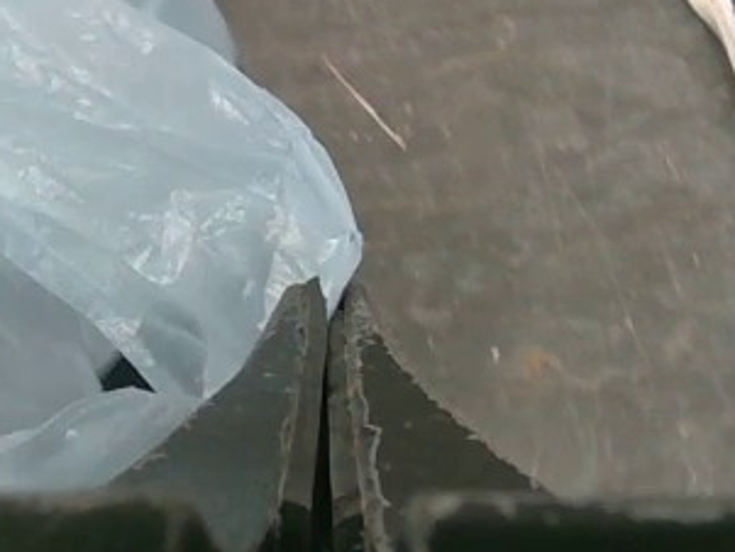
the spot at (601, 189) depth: 573 mm
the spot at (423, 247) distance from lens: 554 mm
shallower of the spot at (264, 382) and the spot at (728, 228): The spot at (264, 382)
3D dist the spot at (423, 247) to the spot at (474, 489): 476 mm
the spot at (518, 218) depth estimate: 564 mm
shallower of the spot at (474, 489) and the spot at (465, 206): The spot at (474, 489)
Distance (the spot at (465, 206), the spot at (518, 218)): 29 mm
